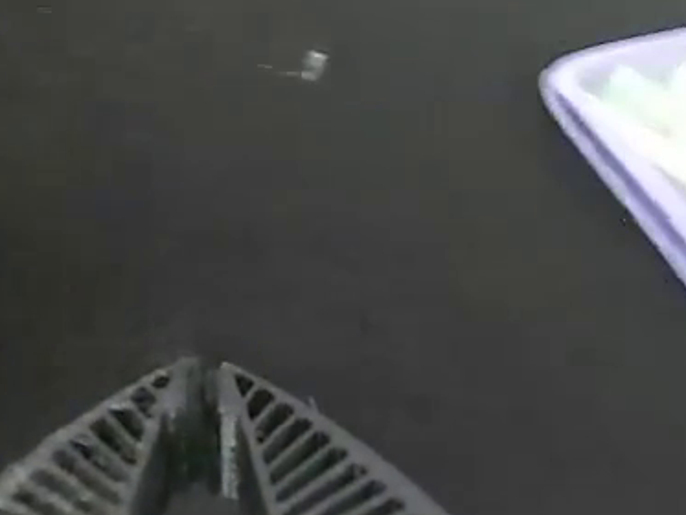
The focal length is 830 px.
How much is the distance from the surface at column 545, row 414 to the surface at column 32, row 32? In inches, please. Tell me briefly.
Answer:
That's roughly 8.9 inches.
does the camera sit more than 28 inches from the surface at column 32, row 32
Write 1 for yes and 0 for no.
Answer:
0
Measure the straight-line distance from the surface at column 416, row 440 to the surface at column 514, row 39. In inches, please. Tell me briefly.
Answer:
About 8.1 inches apart.
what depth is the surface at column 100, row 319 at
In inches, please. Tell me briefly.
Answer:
Approximately 9.8 inches.
